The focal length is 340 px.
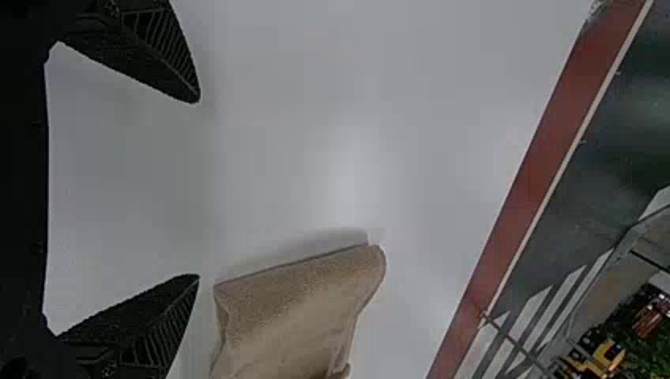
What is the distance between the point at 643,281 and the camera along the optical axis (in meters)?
8.551

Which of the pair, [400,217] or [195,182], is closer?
[195,182]

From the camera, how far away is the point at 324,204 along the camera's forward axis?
0.317 metres

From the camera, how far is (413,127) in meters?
0.328

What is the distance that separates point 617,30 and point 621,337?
9454 millimetres

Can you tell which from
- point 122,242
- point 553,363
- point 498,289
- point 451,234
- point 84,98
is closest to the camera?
point 84,98

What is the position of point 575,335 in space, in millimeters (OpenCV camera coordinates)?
(5045, 3096, 7099)

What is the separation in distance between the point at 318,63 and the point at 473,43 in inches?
6.42

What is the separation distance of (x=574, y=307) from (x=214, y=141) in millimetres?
7170

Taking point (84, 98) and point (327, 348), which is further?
point (327, 348)

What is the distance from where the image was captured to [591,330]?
26.090 feet

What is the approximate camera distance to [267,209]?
0.284 m

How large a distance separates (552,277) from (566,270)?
1.368 ft

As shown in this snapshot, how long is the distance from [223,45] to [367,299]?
29.4 centimetres

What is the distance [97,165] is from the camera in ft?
0.659

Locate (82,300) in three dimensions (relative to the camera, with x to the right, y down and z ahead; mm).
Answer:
(-176, 79, 236)

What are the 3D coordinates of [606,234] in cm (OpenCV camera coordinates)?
(369.0, 63.3, 461.6)

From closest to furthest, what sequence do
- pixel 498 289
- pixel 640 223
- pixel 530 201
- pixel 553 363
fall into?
1. pixel 530 201
2. pixel 498 289
3. pixel 640 223
4. pixel 553 363

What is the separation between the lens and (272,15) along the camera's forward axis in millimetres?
212

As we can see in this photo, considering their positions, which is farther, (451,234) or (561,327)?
(561,327)

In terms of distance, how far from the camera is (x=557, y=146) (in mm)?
2460

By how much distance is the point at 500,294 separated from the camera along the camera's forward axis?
3377 millimetres

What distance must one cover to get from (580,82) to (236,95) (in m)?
2.634
